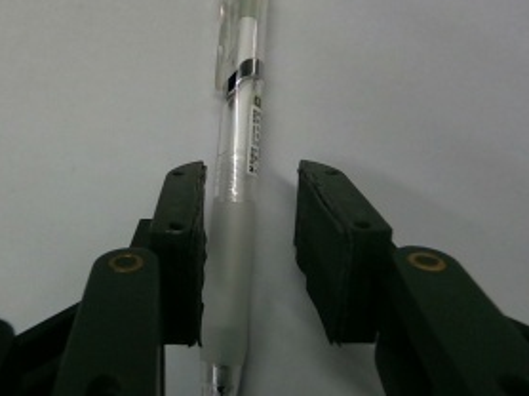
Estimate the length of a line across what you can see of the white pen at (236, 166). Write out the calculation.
Physical size ≈ 1.1 cm
Opposite edges: (218, 166), (258, 168)
Size in pixels = sqrt((258 - 218)^2 + (168 - 166)^2) = 40 px
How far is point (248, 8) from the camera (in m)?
0.13
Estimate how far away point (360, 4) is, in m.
0.13
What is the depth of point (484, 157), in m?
0.11
